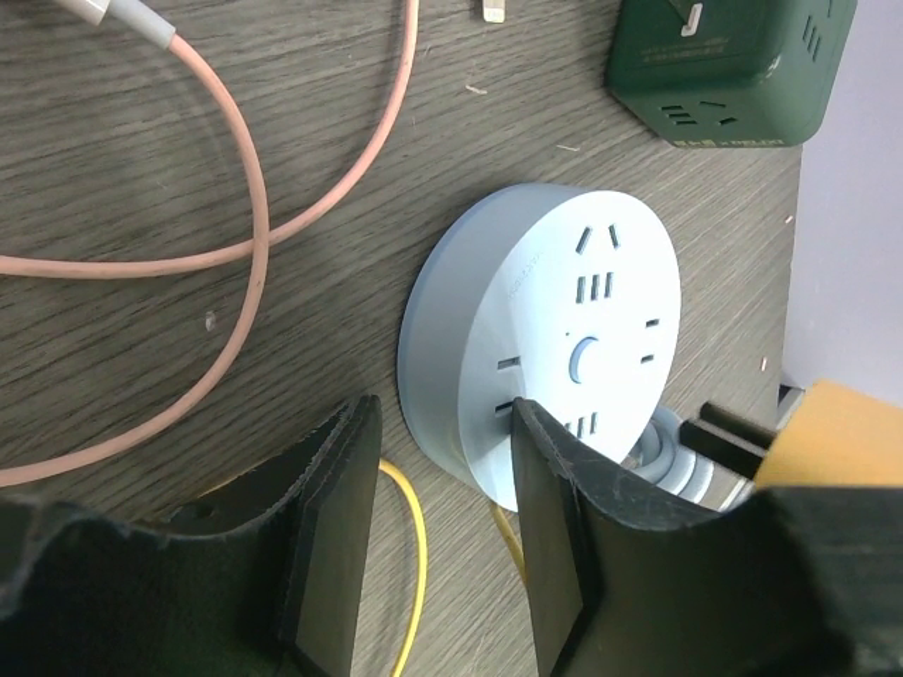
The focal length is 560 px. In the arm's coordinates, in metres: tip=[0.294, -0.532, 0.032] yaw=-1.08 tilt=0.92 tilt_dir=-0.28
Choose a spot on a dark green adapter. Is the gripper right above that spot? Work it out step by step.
Dark green adapter: at (748, 83)
Where the gripper would land: (440, 409)
Error right in the image ≈ 0.090 m
Error up in the image ≈ 0.088 m
Image right, in the arm's axes = (cos(yaw), sin(yaw)) = (cos(-1.08), sin(-1.08)) = (0.471, -0.882)
Image up, in the arm's axes = (-sin(yaw), cos(yaw)) = (0.882, 0.471)
Move = error right × image right + error up × image up = 0.090 × (0.471, -0.882) + 0.088 × (0.882, 0.471) = (0.120, -0.038) m
Goal = tip + move = (0.294, -0.532) + (0.120, -0.038) = (0.414, -0.570) m
Distance to move = √(0.120² + (-0.038)²) = 0.126 m
Lined up (within 0.02 m)? 0.126 ≥ 0.02, so no
